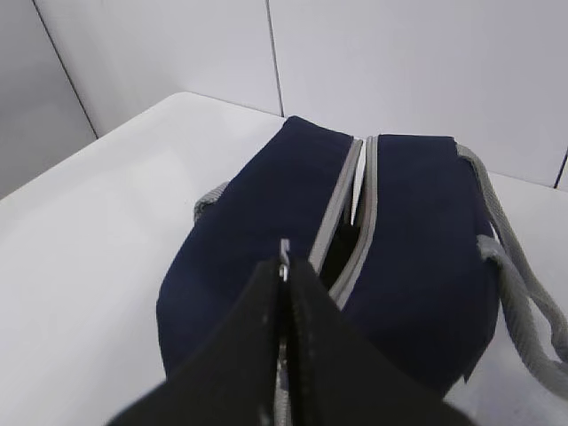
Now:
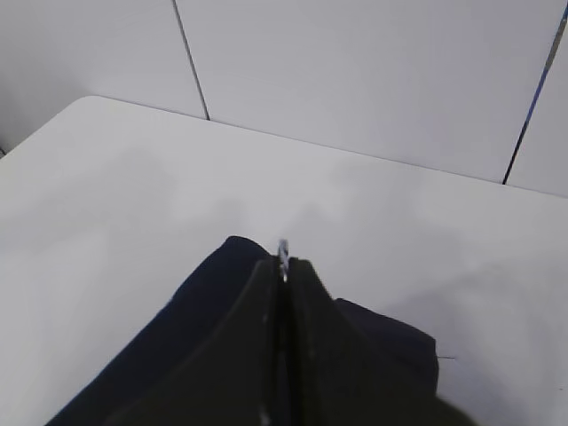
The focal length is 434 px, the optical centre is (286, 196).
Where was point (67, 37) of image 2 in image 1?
[174, 38]
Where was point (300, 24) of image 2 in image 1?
[373, 27]
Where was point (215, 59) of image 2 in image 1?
[295, 59]
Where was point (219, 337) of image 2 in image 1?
on the gripper
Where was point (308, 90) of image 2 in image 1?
[374, 88]
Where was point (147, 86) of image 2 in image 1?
[233, 83]
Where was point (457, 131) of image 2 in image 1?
[510, 132]
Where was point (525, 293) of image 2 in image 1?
[563, 279]
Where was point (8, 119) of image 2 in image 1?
[110, 110]
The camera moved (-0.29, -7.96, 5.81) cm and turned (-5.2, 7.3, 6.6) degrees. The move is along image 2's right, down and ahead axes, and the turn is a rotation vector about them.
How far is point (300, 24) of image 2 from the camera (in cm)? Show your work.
Match in image 1: (373, 27)
Lens distortion: small
Without the rotation = (373, 27) rotated by (5.2, -7.3, -6.6) degrees = (296, -23)
Parallax in y = -23 - 24 = -47 px
Pixels from centre = -23 - 196 = -219 px
Depth = (focal length * move down - pixels from centre * move ahead) / parallax = (434 * (-7.96) - (-219) * 5.81) / (-47) = (-3454.64 - (-1272.39)) / (-47) = -2182.25 / (-47) = 46.4 cm
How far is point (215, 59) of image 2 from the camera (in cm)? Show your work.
Match in image 1: (295, 59)
Lens distortion: small
Without the rotation = (295, 59) rotated by (5.2, -7.3, -6.6) degrees = (220, 16)
Parallax in y = 16 - 59 = -43 px
Pixels from centre = 16 - 196 = -180 px
Depth = (focal length * move down - pixels from centre * move ahead) / parallax = (434 * (-7.96) - (-180) * 5.81) / (-43) = (-3454.64 - (-1045.8)) / (-43) = -2408.84 / (-43) = 56.0 cm
